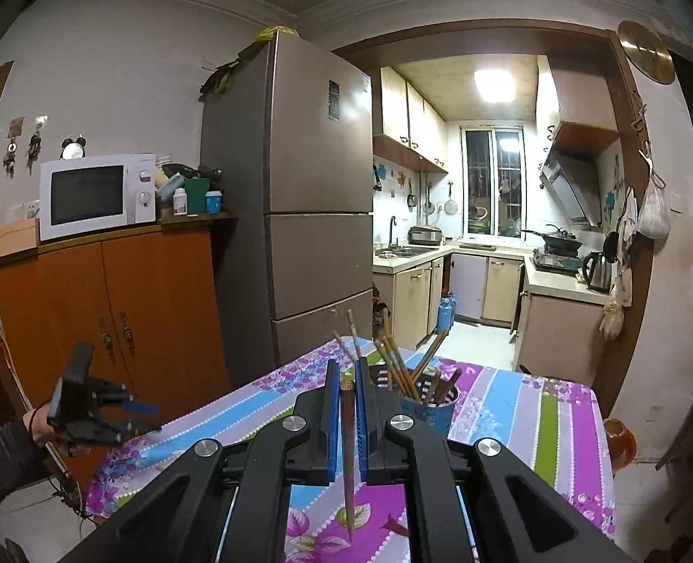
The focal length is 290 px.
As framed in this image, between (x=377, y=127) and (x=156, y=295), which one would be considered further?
(x=377, y=127)

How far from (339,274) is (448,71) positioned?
6.390ft

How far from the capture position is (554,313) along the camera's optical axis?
1179mm

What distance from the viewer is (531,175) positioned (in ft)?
8.484

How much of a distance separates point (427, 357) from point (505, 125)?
3.380 meters

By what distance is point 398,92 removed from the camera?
1.847 m

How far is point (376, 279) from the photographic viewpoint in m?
1.770

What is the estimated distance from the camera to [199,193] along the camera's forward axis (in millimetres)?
863

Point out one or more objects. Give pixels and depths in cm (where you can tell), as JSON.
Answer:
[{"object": "orange cabinet", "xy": [113, 309], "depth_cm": 66.2}, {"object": "tall fridge", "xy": [309, 207], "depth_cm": 95.4}, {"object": "striped floral tablecloth", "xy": [509, 421], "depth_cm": 43.7}, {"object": "dark brown chopstick", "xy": [347, 458]}, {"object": "microwave", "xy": [95, 195]}, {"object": "blue utensil holder", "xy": [432, 410], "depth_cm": 32.9}]

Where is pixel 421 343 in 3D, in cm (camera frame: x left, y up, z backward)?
(-63.8, -52.3, -234.6)

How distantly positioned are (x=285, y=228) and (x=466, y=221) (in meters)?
2.843

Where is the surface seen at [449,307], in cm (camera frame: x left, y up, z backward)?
(-97.3, -24.1, -257.6)

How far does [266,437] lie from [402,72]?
251.9 centimetres

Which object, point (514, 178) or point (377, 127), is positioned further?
point (514, 178)

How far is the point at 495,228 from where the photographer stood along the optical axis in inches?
119.05

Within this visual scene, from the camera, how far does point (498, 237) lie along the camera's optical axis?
2.996 meters

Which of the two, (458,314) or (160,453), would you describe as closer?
(160,453)

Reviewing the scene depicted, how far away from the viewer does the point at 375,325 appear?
173.9 centimetres
